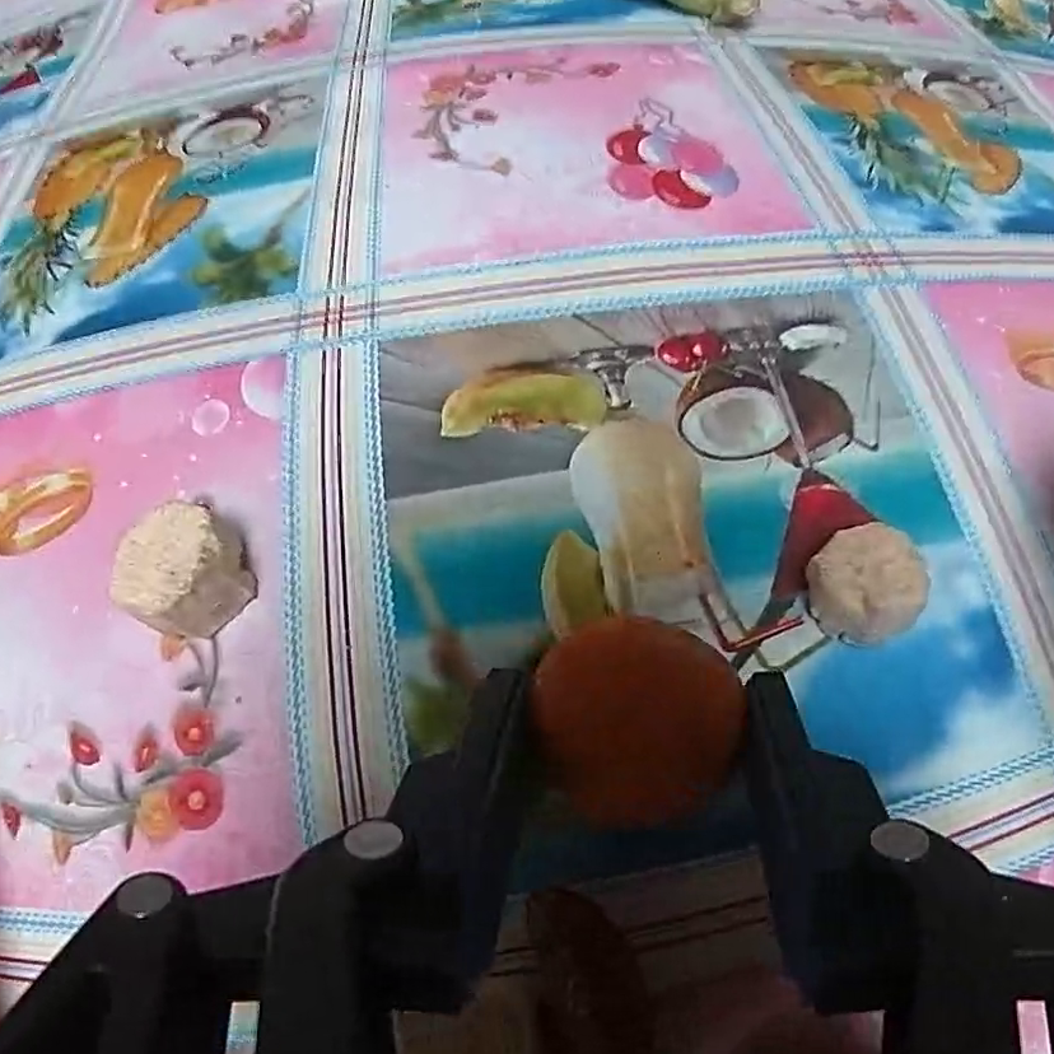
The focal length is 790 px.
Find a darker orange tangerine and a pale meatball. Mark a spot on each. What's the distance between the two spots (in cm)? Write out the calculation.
Darker orange tangerine: at (638, 719), depth ≈ 10.7 cm
Pale meatball: at (868, 584), depth ≈ 14.1 cm
Offset across the image ≈ 4.5 cm
Depth offset = 14.1 − 10.7 = 3.4 cm
Total distance = √(offset across the image² + depth offset²) = √(4.5² + 3.4²) = 5.6 cm
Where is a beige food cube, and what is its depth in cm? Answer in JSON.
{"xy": [180, 570], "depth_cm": 12.8}
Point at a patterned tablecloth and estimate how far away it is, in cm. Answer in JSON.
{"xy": [593, 164], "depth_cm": 22.4}
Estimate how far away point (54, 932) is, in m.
0.101
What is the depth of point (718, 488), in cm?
16.6
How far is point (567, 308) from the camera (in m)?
0.190
